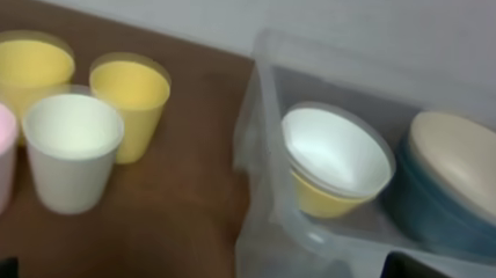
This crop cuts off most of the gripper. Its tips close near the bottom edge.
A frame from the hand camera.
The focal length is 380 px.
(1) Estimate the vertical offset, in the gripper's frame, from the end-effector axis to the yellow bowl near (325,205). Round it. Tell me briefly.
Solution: It's 0.15 m down in the gripper's frame.
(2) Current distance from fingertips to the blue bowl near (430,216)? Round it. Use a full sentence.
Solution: The blue bowl near (430,216) lies roughly 0.35 m from the fingertips.
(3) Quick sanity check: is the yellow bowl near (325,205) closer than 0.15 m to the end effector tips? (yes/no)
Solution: no
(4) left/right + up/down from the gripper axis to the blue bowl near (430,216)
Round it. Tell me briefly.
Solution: The gripper should go 0.23 m right and 0.15 m down.
